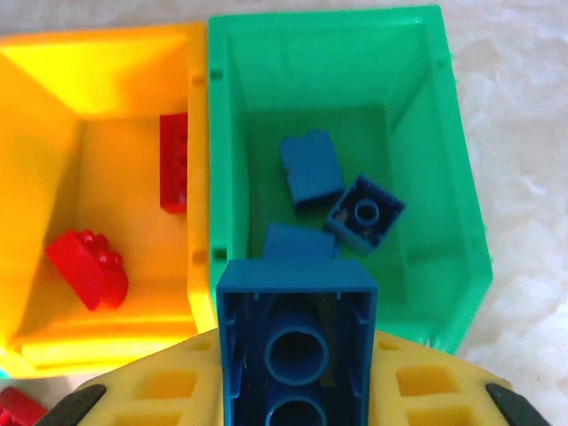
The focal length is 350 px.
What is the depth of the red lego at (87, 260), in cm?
20.8
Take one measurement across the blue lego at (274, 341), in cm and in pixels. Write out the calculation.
Actual span ≈ 2.9 cm
Opposite edges: (220, 341), (372, 341)
Span in pixels = 372 - 220 = 152 px
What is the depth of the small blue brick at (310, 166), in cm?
21.2
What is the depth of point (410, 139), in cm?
20.5
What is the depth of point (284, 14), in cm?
17.8
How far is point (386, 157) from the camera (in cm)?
24.0
